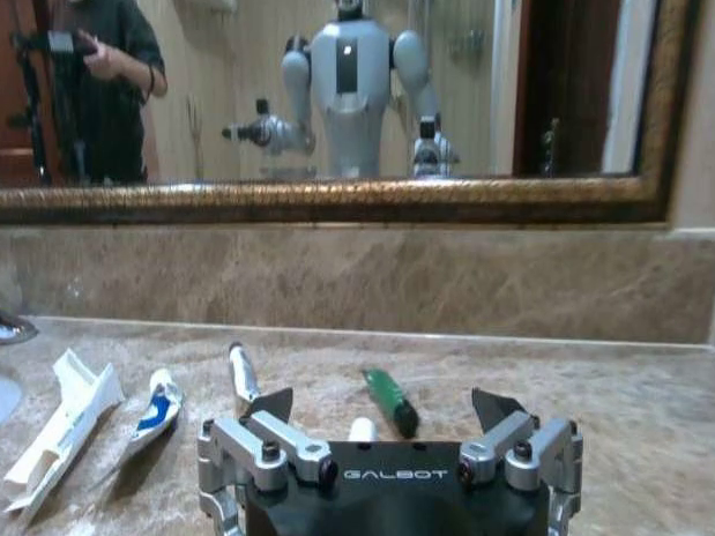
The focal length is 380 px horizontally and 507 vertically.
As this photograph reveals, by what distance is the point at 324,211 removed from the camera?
47.9 centimetres

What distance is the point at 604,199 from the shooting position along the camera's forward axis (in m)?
0.42

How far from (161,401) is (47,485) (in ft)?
0.32

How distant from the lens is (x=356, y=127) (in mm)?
1143

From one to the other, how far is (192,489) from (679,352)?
520 mm

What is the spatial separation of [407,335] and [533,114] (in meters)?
1.32

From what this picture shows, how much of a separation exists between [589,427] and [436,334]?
186 millimetres

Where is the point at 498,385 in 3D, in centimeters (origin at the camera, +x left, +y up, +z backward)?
(-14.6, -9.1, -38.3)

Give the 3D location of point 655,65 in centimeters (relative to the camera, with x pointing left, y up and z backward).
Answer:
(-31.8, 16.2, -39.5)

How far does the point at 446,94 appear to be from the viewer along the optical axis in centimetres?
235.3

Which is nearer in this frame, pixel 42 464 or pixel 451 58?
pixel 42 464

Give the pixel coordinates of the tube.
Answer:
(360, 429)

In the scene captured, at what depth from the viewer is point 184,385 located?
0.42 m

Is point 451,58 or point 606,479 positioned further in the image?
point 451,58

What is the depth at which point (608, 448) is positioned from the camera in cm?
30.6

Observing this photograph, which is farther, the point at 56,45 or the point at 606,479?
the point at 56,45

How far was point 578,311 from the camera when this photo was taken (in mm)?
439

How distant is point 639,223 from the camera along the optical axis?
0.42 m
